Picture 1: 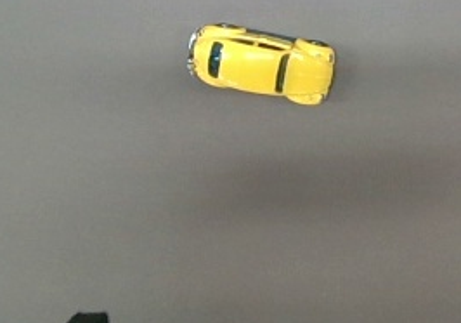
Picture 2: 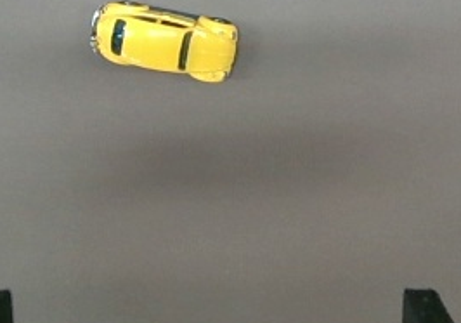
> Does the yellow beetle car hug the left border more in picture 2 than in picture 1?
yes
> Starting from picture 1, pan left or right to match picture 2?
right
